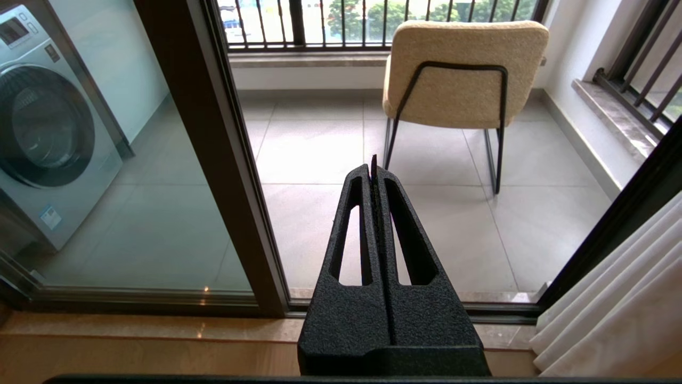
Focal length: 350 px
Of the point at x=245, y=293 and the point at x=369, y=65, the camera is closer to the point at x=245, y=293.
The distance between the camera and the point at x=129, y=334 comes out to 1.23 m.
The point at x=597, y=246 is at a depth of 0.92 m.
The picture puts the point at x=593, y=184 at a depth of 1.72 m.
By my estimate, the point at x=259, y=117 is 2.18 m from the camera.
